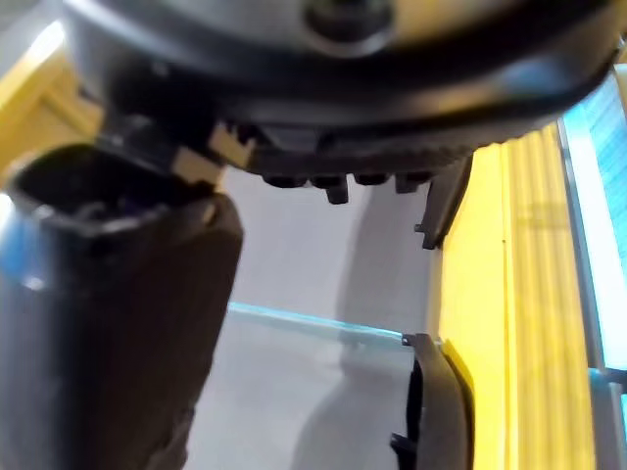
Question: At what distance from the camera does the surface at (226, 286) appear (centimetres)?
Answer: 7.0 centimetres

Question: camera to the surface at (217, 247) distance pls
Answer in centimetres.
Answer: 6.2 centimetres

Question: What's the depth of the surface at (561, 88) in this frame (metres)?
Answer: 0.052 metres

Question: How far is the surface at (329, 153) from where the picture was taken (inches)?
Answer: 2.6 inches

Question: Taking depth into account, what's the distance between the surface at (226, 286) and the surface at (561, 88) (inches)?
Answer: 3.0 inches

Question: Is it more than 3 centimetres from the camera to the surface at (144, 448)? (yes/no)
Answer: yes

